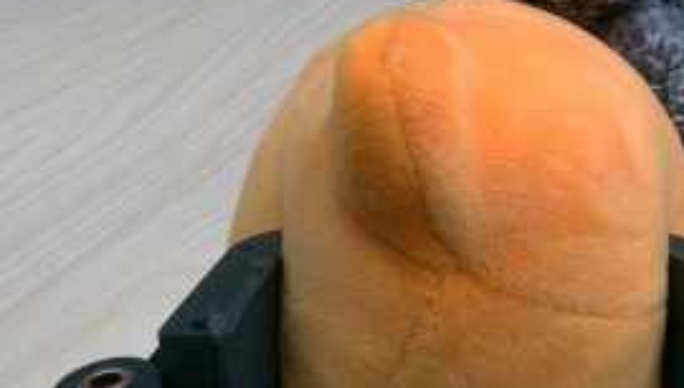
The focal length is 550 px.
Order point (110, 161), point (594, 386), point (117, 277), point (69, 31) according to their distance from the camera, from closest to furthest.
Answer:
point (594, 386)
point (117, 277)
point (110, 161)
point (69, 31)

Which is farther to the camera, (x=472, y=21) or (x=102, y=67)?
(x=102, y=67)

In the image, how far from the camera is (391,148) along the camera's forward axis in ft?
0.23

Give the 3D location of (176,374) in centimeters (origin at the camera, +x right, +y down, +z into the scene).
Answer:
(-2.0, 2.2, 6.9)

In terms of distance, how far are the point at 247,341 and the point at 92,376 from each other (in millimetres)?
18

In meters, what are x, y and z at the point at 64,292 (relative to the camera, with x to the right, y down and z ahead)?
(-0.102, 0.037, 0.215)

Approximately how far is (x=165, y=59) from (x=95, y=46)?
0.05 metres

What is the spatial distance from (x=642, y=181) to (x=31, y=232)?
9.38 inches

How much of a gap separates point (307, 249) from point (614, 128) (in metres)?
0.05

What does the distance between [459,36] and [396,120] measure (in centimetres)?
1.7

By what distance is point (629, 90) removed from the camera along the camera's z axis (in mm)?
78

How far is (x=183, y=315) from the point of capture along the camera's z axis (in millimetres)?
72

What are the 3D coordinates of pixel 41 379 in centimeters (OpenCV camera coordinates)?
(-9.6, 6.0, 18.6)

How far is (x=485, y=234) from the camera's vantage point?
69 millimetres

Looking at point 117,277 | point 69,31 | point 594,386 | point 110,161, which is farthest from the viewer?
point 69,31

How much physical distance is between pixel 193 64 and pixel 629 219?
0.32 metres

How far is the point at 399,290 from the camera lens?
0.07 m

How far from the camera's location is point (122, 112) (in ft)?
1.02

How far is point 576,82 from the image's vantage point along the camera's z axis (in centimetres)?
7.4

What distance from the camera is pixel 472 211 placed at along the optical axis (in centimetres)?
6.9

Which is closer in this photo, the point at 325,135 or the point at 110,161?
the point at 325,135

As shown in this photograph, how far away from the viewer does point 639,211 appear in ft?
0.23
